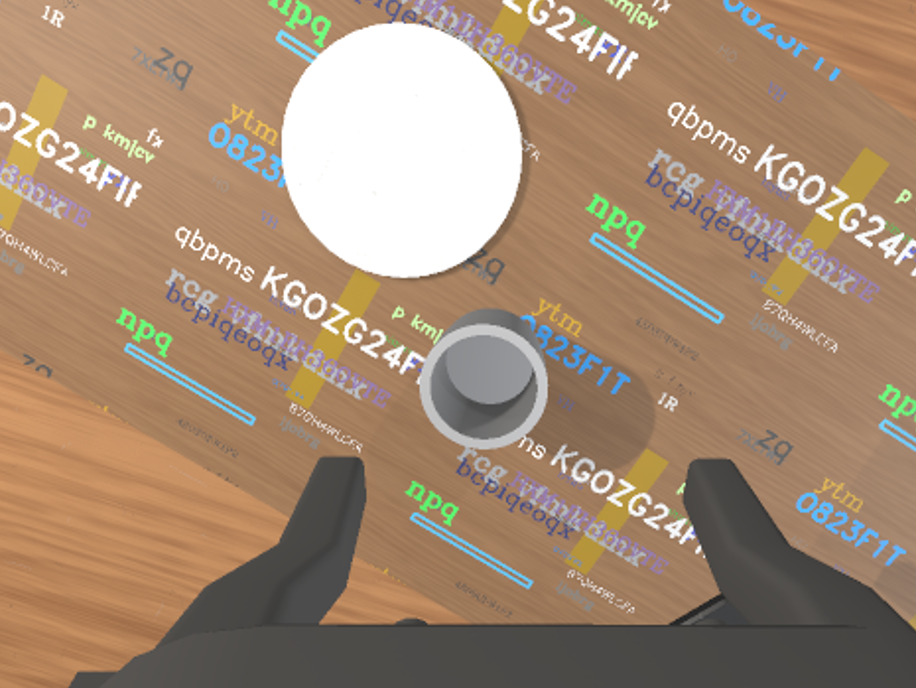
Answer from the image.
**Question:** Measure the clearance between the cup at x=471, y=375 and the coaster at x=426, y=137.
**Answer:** About 0.02 m.

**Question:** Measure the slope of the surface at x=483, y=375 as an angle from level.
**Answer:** About 0 deg.

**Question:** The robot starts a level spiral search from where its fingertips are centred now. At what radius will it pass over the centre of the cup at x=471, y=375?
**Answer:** About 0.02 m.

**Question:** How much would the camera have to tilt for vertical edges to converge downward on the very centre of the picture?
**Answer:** About 12 deg.

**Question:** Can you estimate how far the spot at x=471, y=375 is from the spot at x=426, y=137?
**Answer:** About 0.10 m.

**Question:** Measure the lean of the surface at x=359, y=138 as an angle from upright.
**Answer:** About 90 deg.

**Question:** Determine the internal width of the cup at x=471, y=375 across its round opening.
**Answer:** About 0.04 m.

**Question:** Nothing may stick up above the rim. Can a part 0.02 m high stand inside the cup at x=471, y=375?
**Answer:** Yes.

